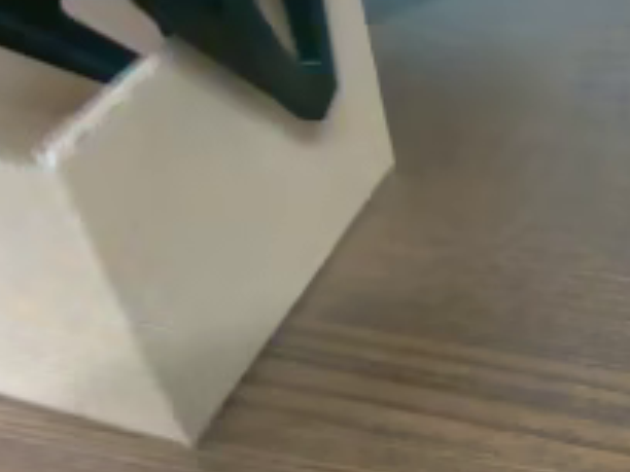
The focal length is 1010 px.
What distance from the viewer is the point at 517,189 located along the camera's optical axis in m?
0.347

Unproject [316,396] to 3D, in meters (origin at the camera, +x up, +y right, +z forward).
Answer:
(-0.047, 0.002, 0.297)

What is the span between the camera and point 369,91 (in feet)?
1.124

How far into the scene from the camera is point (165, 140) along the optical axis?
260 millimetres

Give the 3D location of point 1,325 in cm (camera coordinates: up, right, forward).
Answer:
(-2.4, -7.9, 29.0)

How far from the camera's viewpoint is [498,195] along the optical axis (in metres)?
0.346

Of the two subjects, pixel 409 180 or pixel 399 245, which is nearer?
pixel 399 245

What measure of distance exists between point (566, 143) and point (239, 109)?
13.5 centimetres

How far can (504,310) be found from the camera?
304mm

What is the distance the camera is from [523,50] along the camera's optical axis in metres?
0.412

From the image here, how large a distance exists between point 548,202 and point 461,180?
0.034m

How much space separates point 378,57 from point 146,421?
201 mm

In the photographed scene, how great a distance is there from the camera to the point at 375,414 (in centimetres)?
28.6

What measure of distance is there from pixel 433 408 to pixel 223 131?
95mm

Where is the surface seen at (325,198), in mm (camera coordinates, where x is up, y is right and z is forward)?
(12, 5, 331)

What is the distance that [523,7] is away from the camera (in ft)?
1.443

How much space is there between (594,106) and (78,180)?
8.28 inches

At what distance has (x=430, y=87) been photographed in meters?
0.405

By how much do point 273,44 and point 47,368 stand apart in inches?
4.43
